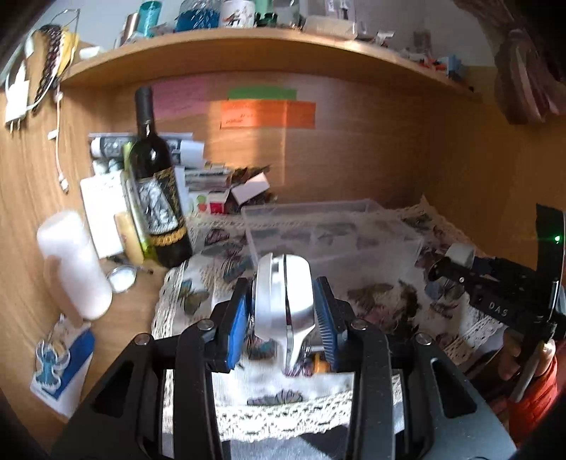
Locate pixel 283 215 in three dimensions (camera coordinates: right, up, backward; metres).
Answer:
(-0.001, 0.025, -0.425)

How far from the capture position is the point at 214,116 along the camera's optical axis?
0.40m

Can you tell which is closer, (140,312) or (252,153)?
(140,312)

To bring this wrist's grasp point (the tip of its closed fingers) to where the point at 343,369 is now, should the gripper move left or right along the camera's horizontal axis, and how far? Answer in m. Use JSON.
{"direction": "right", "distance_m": 0.021}

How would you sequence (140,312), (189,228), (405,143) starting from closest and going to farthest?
(140,312) → (189,228) → (405,143)

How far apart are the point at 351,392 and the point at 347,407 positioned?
0.02 metres

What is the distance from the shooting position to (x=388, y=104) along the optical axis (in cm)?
43.8

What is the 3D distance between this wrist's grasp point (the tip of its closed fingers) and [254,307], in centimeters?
3.1

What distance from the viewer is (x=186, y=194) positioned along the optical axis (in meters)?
0.34

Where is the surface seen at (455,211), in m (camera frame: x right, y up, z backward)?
(0.408, 0.040, -0.396)

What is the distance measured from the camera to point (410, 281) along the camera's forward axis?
305mm

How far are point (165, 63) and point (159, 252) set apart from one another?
1.015 feet

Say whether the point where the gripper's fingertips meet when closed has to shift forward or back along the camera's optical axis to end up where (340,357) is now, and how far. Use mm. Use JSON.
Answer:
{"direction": "back", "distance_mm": 69}

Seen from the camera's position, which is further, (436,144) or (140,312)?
(436,144)

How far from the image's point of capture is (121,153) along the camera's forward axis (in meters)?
0.28

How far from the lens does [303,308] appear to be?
0.10m

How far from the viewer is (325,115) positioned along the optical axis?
1.436ft

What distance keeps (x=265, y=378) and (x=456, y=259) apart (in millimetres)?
232

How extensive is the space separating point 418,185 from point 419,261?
0.911 feet

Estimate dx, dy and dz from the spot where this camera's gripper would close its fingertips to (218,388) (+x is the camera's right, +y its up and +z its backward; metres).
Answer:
(-0.063, -0.120, -0.032)

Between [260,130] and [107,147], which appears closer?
[107,147]

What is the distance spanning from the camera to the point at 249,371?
18.6 cm

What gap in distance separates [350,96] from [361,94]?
3.1cm

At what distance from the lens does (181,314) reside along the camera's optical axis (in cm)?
24.1

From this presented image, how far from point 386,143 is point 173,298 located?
1.887 ft

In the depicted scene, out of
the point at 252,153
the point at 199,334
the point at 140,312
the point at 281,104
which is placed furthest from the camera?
the point at 252,153

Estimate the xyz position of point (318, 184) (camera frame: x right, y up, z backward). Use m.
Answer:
(0.086, 0.108, -0.518)
